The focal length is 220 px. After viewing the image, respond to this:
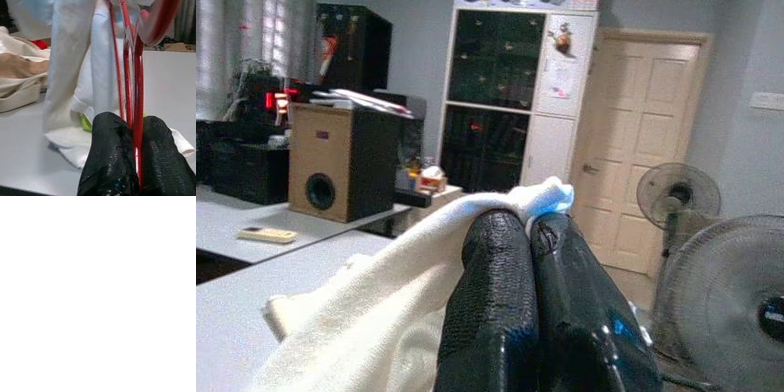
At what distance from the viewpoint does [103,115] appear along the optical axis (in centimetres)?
8.2

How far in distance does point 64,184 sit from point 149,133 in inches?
8.11

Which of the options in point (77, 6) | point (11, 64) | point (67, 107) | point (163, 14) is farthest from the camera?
point (11, 64)

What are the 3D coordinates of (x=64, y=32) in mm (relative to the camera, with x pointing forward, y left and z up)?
(237, 35, 69)

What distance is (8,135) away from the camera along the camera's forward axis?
35.0 cm

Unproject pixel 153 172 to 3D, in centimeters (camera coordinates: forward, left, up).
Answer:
(6.0, -1.6, -2.1)

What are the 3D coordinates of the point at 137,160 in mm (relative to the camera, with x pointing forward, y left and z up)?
(68, -13, -20)

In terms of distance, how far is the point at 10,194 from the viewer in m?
0.252

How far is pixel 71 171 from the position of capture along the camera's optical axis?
10.58 inches

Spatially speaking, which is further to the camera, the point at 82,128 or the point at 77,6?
the point at 82,128

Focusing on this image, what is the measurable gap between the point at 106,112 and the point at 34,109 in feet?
1.174

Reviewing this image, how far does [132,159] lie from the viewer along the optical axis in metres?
0.063

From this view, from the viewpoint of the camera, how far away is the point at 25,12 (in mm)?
263

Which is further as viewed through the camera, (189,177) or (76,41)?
(76,41)

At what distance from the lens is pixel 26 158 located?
0.297 m

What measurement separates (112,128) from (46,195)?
0.668ft

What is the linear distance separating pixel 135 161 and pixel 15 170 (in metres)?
0.250

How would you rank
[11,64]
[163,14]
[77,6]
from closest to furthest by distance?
[163,14], [77,6], [11,64]

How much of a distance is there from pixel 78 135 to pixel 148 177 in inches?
9.75

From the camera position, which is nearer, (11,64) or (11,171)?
(11,171)

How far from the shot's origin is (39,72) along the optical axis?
50.1cm

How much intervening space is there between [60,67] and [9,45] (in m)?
0.480

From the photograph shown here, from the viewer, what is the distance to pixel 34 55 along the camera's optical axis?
2.411 ft
